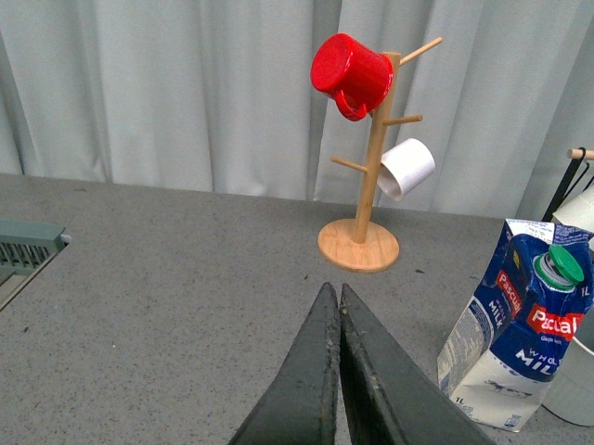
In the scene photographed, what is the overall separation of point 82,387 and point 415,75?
599 millimetres

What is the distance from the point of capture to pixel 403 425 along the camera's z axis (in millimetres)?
57

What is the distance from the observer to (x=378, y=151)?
500 mm

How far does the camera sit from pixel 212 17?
0.582 meters

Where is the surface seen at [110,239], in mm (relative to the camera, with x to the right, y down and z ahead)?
(-294, 18, 584)

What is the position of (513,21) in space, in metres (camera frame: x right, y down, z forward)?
(0.318, -0.303, 0.538)

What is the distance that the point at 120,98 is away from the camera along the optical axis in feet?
2.124

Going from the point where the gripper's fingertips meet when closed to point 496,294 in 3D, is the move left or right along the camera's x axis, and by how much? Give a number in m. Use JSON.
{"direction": "right", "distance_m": 0.172}

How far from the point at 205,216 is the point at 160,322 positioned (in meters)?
0.245

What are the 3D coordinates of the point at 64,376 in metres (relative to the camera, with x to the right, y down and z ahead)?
(-0.242, 0.155, 0.383)

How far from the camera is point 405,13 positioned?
0.550 metres

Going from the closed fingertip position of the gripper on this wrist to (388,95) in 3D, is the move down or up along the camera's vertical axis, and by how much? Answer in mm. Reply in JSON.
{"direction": "up", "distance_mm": 182}

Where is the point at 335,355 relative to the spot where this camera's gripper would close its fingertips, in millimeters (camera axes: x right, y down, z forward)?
(-2, 8, -25)

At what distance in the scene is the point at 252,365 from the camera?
0.409 m

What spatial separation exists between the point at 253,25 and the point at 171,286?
0.412 m

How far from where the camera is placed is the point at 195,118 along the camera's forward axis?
0.655 metres

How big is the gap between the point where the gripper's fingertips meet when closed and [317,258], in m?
0.476

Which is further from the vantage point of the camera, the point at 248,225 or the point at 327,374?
the point at 248,225

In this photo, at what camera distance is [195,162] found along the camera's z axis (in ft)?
2.302

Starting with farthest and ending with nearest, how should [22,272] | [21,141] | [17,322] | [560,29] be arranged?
1. [21,141]
2. [22,272]
3. [560,29]
4. [17,322]

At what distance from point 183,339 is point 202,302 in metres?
0.062

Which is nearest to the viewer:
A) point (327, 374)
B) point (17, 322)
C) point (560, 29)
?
point (327, 374)

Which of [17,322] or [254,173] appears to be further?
[254,173]

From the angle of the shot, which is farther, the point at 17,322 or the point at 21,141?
the point at 21,141

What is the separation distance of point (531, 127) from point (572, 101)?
7.3 cm

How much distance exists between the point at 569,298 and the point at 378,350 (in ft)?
0.868

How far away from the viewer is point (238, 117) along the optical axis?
65.4 centimetres
